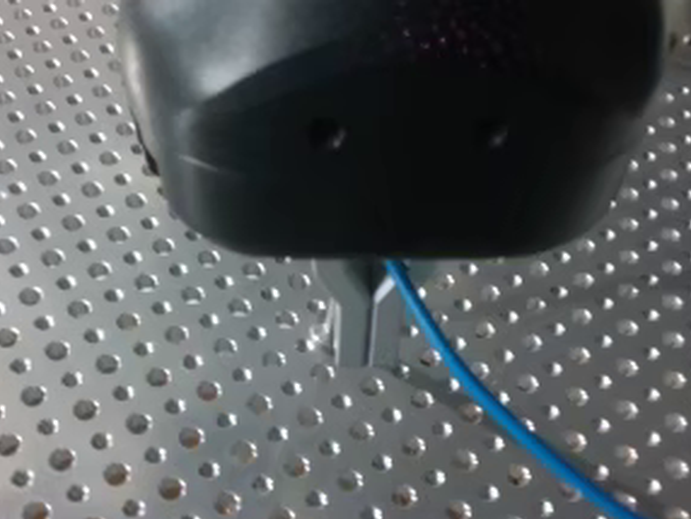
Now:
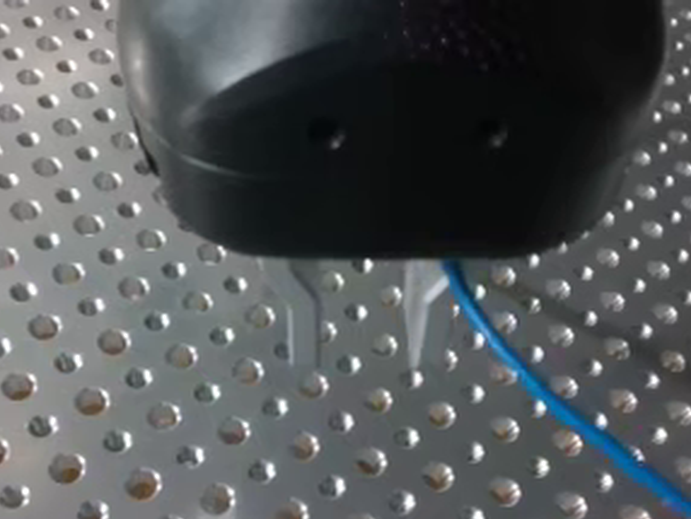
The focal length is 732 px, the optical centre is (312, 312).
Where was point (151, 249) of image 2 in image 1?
[208, 401]
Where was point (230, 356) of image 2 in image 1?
[270, 505]
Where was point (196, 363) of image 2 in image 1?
[240, 511]
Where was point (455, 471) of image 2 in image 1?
out of view
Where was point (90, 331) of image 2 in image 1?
[154, 479]
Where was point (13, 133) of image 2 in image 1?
[101, 289]
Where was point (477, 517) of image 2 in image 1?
out of view
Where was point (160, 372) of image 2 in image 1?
out of view
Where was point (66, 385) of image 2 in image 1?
out of view
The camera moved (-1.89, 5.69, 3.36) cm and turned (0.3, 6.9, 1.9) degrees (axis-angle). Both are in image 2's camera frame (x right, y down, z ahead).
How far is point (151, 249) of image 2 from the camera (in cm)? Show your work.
Match in image 1: (208, 401)
Lens distortion: small
Without the rotation = (208, 401) rotated by (-0.3, -6.9, -1.9) degrees = (119, 412)
Parallax in y = 412 - 249 = 163 px
Pixels from centre = 412 - 312 = 100 px
Depth = (focal length * move down - pixels from centre * move ahead) / parallax = (732 * 5.69 - 100 * 3.36) / 163 = (4165.08 - 336) / 163 = 3829.08 / 163 = 23.5 cm
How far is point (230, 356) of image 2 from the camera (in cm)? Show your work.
Match in image 1: (270, 505)
Lens distortion: small
Without the rotation = (270, 505) rotated by (-0.3, -6.9, -1.9) degrees = (187, 515)
Parallax in y = 515 - 356 = 159 px
Pixels from centre = 515 - 312 = 203 px
Depth = (focal length * move down - pixels from centre * move ahead) / parallax = (732 * 5.69 - 203 * 3.36) / 159 = (4165.08 - 682.08) / 159 = 3483 / 159 = 21.9 cm
